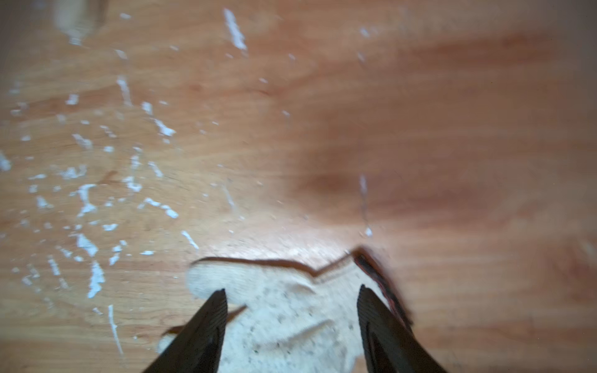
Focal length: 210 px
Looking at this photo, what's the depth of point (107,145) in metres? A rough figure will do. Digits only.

0.18

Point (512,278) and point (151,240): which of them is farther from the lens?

point (151,240)

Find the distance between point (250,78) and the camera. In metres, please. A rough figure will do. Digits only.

0.16

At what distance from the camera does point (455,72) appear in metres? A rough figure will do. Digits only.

0.14

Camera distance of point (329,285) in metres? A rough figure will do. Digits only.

0.16

